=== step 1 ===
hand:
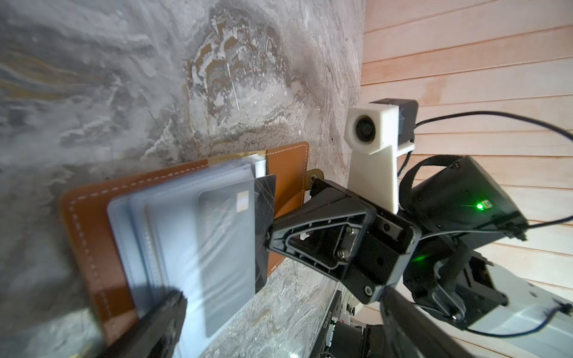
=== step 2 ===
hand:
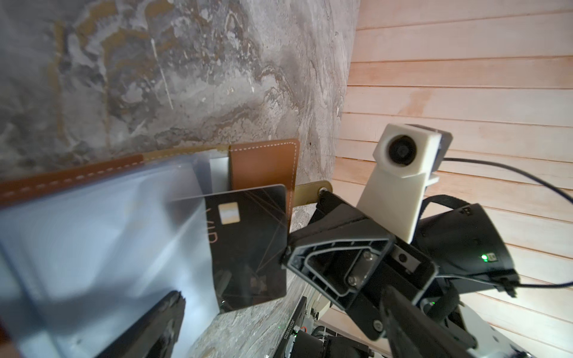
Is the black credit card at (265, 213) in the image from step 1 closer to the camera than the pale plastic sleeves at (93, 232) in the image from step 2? No
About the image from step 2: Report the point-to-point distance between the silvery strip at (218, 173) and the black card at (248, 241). 1.5 inches
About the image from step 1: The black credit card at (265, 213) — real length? 3.3 inches
